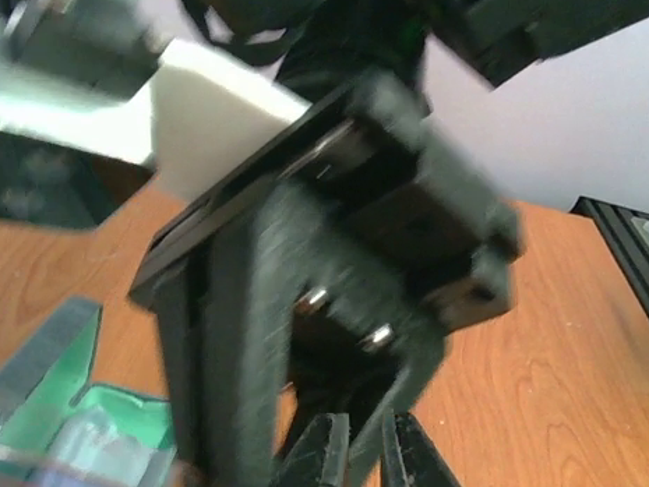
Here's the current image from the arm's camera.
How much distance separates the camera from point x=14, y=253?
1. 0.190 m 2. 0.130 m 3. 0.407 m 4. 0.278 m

3. 0.407 m

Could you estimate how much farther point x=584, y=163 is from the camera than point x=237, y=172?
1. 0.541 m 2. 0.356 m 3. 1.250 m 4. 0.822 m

1. 0.541 m

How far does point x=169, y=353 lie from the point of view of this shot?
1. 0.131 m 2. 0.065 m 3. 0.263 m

1. 0.131 m

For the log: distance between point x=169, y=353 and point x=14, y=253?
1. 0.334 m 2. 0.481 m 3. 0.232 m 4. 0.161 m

1. 0.334 m

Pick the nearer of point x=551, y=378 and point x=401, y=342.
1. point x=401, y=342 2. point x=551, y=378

1. point x=401, y=342

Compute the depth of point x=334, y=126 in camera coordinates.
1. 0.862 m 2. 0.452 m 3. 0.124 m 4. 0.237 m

3. 0.124 m

